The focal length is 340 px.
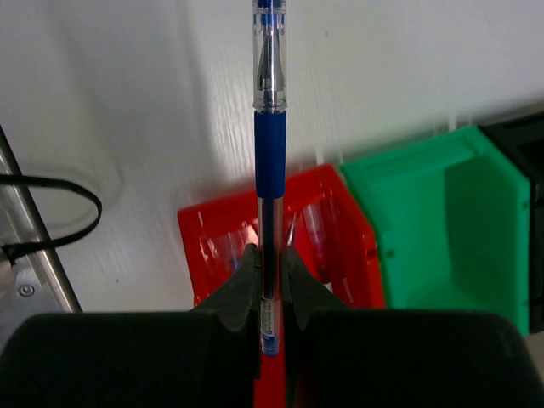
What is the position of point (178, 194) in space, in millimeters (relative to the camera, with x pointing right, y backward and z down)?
(-78, -260, -11)

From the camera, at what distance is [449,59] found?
0.920ft

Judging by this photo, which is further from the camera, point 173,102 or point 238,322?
point 173,102

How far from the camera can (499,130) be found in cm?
27.0

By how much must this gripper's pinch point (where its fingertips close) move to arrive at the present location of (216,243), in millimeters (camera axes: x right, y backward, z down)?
(-43, -97, 4)

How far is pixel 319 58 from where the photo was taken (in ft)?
0.840

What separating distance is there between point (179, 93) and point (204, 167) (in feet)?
0.183

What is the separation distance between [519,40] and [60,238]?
1.338ft

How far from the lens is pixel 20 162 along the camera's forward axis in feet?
0.752

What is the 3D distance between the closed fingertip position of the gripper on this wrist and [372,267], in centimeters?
10.3

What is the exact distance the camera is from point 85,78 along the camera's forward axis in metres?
0.225

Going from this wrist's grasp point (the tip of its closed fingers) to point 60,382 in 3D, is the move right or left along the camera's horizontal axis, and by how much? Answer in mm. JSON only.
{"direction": "left", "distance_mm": 17}

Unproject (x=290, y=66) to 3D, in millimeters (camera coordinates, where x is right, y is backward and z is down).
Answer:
(9, -253, -107)

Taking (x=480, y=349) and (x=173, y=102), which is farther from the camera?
(x=173, y=102)

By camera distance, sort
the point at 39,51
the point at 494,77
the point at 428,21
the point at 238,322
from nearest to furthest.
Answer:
the point at 238,322 → the point at 39,51 → the point at 428,21 → the point at 494,77

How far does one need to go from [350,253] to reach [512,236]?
129mm

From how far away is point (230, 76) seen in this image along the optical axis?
245mm

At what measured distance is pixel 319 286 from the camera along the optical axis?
10.1cm

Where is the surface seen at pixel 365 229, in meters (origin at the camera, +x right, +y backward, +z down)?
(0.058, -0.220, 0.014)

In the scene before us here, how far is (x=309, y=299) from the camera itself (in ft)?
0.294

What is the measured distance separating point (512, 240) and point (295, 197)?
0.173 m

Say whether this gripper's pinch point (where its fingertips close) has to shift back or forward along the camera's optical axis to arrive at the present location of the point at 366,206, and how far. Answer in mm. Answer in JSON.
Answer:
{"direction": "forward", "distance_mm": 84}

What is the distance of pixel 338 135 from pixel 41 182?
0.702 ft

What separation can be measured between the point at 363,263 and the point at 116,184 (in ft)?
0.614

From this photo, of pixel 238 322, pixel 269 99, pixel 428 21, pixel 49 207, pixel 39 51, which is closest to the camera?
pixel 238 322

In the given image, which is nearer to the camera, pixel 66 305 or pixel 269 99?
pixel 269 99

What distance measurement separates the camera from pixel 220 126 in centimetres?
25.3
